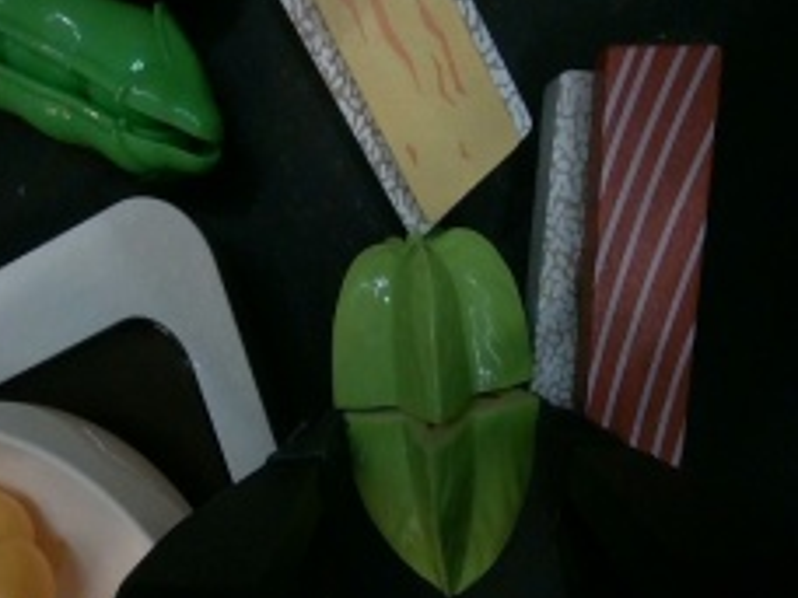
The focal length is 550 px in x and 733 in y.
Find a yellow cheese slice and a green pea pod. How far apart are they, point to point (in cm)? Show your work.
Yellow cheese slice: at (383, 54), depth: about 12.3 cm
Green pea pod: at (68, 68), depth: about 13.4 cm
Difference across the image: about 7.8 cm
Depth difference = 13.4 - 12.3 = 1.1 cm
Distance = sqrt(difference across the image^2 + depth difference^2) = sqrt(7.8^2 + 1.1^2) = 7.9 cm
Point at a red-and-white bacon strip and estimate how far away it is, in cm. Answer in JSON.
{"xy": [642, 236], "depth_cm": 12.9}
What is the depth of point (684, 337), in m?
0.13
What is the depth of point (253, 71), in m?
0.15
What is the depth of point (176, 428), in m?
0.14
